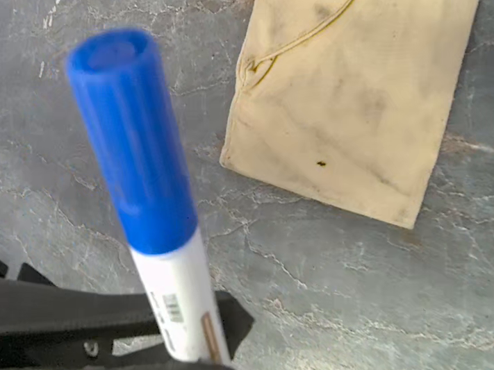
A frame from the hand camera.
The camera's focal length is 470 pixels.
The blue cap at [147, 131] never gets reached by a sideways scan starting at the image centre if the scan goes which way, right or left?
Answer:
Right.
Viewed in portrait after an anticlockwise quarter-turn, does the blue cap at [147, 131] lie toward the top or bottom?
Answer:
Bottom.
